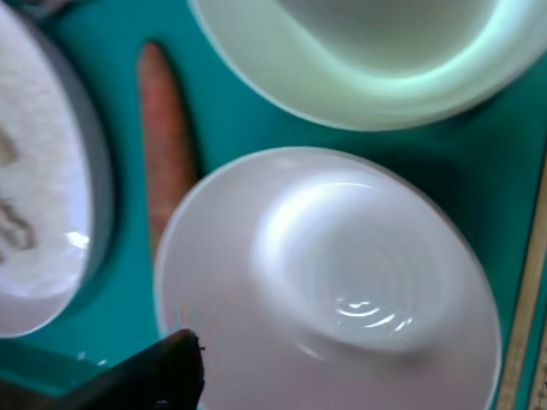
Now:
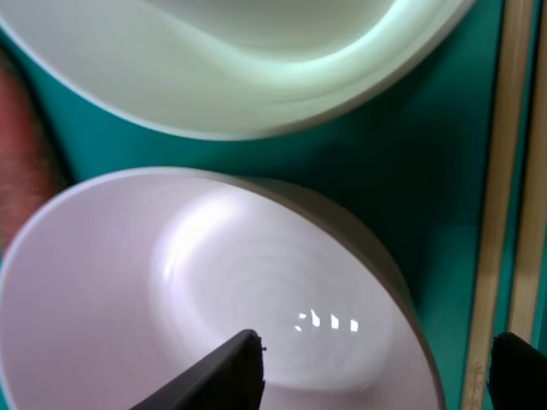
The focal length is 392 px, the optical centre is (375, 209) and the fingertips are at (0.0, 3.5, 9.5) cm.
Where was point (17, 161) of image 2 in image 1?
[172, 141]
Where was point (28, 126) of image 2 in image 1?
[179, 115]
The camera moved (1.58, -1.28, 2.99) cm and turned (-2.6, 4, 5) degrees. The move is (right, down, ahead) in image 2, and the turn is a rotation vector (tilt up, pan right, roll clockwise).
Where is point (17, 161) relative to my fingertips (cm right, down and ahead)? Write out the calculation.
In image 1: (172, 141)
Lens distortion: small
Corrected for the turn = (172, 141) rotated by (2.6, -4, -5) degrees = (128, 140)
Disparity in x = 128 - 17 = 111 px
Pixels from centre = 128 - 375 = -247 px
Depth = (focal length * move right - pixels from centre * move ahead) / disparity = (392 * 1.58 - (-247) * 2.99) / 111 = (619.36 - (-738.53)) / 111 = 1357.89 / 111 = 12.2 cm
Right of the camera: about -11.3 cm
Down from the camera: about -1.5 cm
From the fingertips = (right, down, depth) - fingertips = (-11.3, -1.5, 12.2) - (0.0, 3.5, 9.5) = (-11.3, -5.0, 2.7) cm
Between the fingers? no
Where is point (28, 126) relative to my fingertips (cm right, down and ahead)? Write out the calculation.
In image 1: (179, 115)
Lens distortion: small
Corrected for the turn = (179, 115) rotated by (2.6, -4, -5) degrees = (132, 112)
Disparity in x = 132 - 28 = 104 px
Pixels from centre = 132 - 375 = -243 px
Depth = (focal length * move right - pixels from centre * move ahead) / disparity = (392 * 1.58 - (-243) * 2.99) / 104 = (619.36 - (-726.57)) / 104 = 1345.93 / 104 = 12.9 cm
Right of the camera: about -11.6 cm
Down from the camera: about -2.8 cm
From the fingertips = (right, down, depth) - fingertips = (-11.6, -2.8, 12.9) - (0.0, 3.5, 9.5) = (-11.6, -6.3, 3.4) cm
Between the fingers? no
